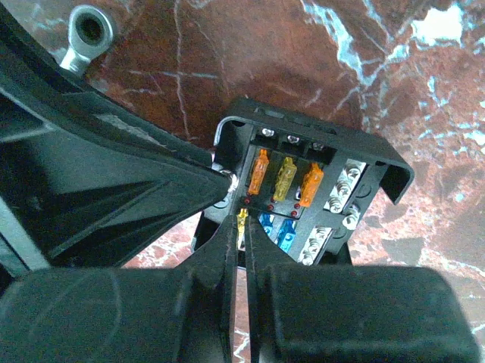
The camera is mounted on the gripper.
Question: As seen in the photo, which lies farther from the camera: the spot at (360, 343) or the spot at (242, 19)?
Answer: The spot at (242, 19) is further away.

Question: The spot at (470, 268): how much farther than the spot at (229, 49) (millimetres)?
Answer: About 56 mm.

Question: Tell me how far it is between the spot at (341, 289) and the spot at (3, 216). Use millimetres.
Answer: I'd say 84 mm.

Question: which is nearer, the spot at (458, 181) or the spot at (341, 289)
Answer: The nearer one is the spot at (341, 289).

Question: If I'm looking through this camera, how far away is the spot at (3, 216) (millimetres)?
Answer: Looks like 75 mm.

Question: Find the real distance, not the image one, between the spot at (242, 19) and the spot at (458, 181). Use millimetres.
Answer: Close to 142 mm.

